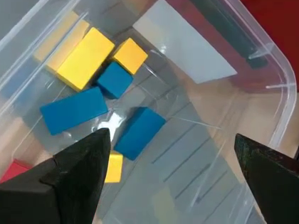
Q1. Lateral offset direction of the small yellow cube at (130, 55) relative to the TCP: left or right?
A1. left

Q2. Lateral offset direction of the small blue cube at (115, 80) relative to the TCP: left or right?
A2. left

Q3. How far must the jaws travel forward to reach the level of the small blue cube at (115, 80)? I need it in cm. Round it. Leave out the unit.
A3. 15

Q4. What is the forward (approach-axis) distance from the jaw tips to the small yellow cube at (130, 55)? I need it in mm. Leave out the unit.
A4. 174

